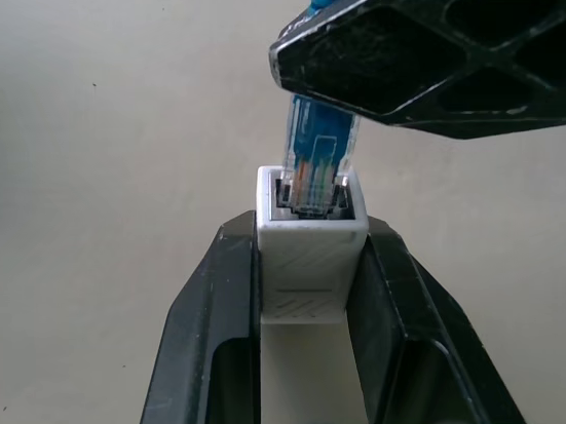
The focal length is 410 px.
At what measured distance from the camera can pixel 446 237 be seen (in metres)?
0.12

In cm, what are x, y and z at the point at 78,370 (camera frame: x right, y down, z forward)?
(-4.8, 3.7, 9.3)

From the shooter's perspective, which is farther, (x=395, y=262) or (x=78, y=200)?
(x=78, y=200)

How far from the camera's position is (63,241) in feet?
0.35

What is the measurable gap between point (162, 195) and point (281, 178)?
0.175ft

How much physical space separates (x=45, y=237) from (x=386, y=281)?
0.291 ft

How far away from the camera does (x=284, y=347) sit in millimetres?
94

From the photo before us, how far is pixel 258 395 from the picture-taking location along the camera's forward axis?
0.07 m

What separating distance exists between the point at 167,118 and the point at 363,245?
0.08 metres

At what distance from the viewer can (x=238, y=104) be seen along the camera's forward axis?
0.13m

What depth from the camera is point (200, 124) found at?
5.04 inches

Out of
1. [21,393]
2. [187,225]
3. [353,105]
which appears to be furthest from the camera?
[187,225]

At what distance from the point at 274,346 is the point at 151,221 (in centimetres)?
4.8

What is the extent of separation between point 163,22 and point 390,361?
0.444 feet

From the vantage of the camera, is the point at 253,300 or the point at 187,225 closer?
the point at 253,300

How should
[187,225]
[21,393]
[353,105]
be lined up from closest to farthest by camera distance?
1. [353,105]
2. [21,393]
3. [187,225]

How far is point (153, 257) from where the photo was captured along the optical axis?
0.11m

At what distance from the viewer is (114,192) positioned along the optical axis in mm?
114

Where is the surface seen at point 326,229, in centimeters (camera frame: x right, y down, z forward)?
(0.8, 0.3, 7.6)

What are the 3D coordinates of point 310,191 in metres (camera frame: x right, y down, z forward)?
(0.005, -0.004, 0.074)

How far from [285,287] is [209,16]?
0.11m

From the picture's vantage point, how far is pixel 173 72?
135mm
